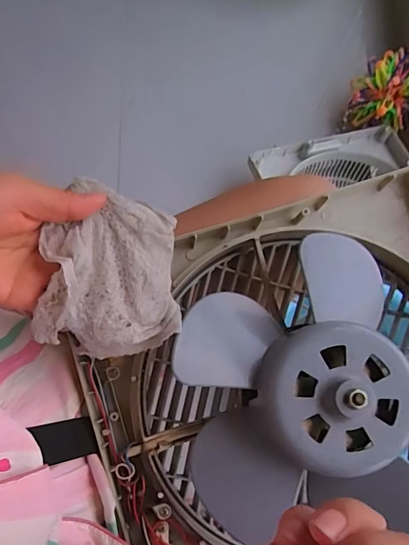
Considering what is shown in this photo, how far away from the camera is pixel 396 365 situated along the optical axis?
0.302m

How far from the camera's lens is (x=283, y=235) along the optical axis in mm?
389

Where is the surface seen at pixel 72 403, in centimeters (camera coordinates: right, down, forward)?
(-11.0, 10.9, 32.6)

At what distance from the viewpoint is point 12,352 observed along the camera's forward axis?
0.332m

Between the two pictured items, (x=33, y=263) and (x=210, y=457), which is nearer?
(x=33, y=263)

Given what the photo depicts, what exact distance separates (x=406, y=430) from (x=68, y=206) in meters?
0.270

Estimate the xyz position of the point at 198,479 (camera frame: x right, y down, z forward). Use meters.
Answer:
(-0.004, 0.155, 0.295)

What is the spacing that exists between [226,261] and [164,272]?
92 mm

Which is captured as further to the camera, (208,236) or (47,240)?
(208,236)

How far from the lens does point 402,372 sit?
0.990 feet

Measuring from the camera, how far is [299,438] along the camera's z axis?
280 millimetres

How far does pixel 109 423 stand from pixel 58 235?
16.4 cm

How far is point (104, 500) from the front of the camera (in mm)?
297

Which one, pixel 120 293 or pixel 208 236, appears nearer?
pixel 120 293

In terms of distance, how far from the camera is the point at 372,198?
1.421ft

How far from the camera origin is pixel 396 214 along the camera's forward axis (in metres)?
0.429

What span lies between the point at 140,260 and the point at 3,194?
3.79 inches

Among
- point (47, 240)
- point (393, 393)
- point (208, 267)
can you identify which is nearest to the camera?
point (47, 240)

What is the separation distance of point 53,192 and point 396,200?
315 mm

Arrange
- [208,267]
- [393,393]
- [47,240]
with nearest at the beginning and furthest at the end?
[47,240] < [393,393] < [208,267]

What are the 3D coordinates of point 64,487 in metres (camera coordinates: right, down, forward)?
(-0.104, 0.161, 0.283)

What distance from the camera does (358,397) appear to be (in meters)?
0.274

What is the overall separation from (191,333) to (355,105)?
3.041ft
